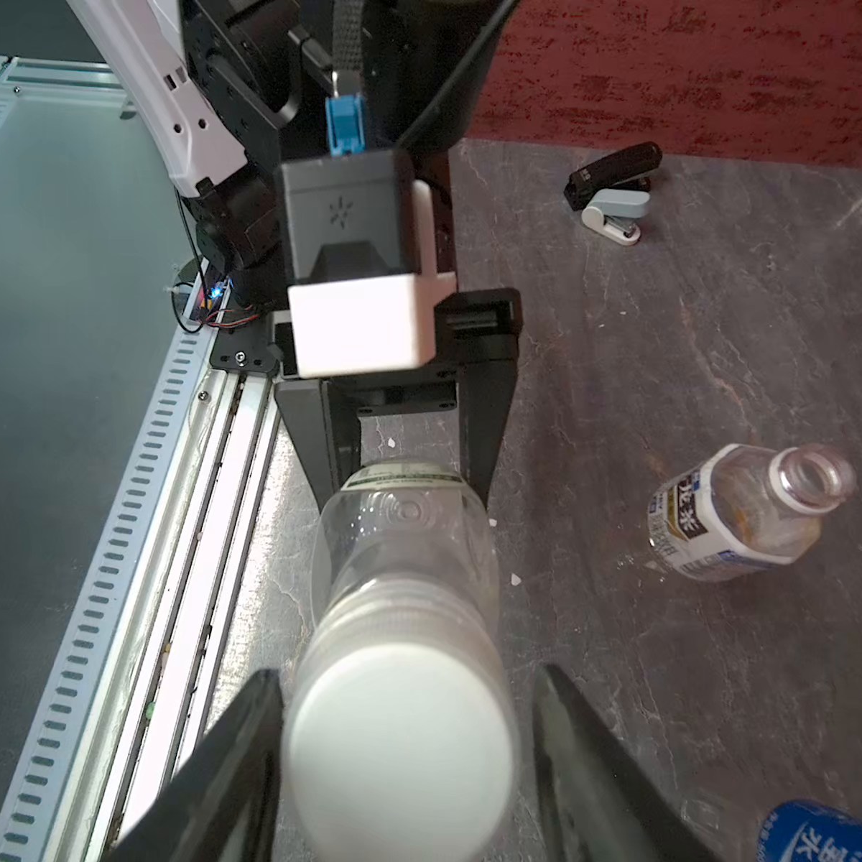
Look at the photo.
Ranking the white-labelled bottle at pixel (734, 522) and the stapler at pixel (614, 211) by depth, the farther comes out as the stapler.
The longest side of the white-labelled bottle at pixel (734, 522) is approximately 11.0 centimetres.
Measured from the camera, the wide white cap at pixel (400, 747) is 7.2 centimetres away.
